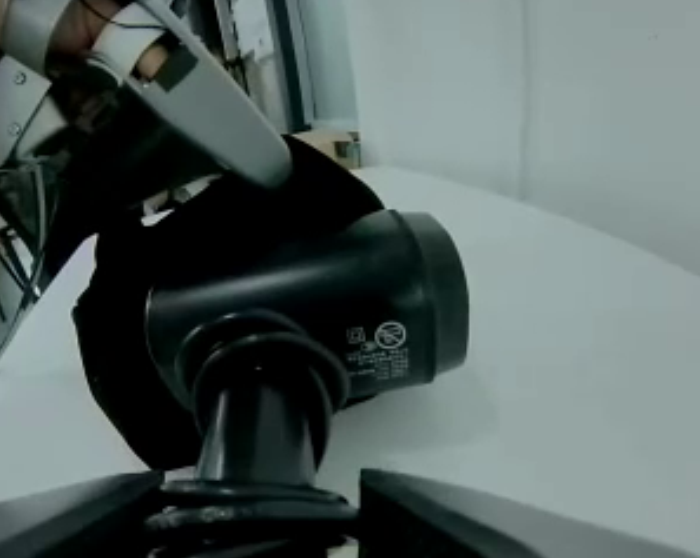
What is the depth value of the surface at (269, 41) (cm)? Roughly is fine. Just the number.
168

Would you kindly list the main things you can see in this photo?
A black hair dryer with its cord, a black cloth-like item, a white table, a robot arm and gripper fingers are in view.

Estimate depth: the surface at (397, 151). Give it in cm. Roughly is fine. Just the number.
71

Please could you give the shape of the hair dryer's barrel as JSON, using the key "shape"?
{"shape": "cylindrical"}

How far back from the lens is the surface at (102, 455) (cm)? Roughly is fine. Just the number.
15

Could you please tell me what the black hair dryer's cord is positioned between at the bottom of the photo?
The two gripper fingers

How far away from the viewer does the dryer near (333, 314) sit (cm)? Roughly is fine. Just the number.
13

